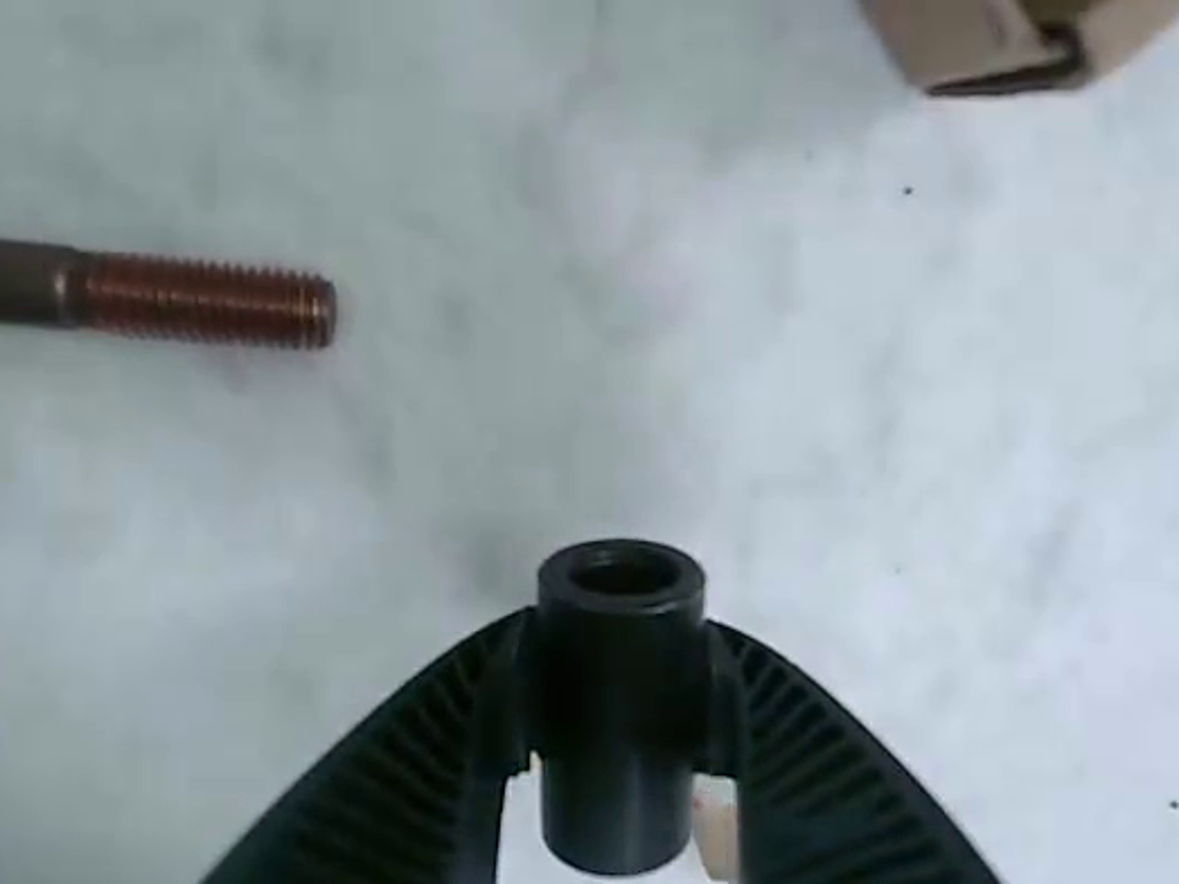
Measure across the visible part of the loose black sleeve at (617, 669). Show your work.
True span: about 4.3 cm
Edges: (611, 539), (627, 875)
Span in the image = sqrt((627 - 611)^2 + (875 - 539)^2) = 336 px
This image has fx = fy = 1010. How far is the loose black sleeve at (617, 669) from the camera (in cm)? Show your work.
Distance = focal length * true span / span in the image = 1010 * 4.3 / 336 = 12.9 cm
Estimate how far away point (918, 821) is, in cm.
9.5
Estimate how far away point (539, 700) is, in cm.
12.6
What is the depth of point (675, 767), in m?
0.126
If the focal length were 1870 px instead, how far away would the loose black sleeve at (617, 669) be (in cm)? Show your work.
Distance = focal length * true span / span in the image = 1870 * 4.3 / 336 = 23.9 cm
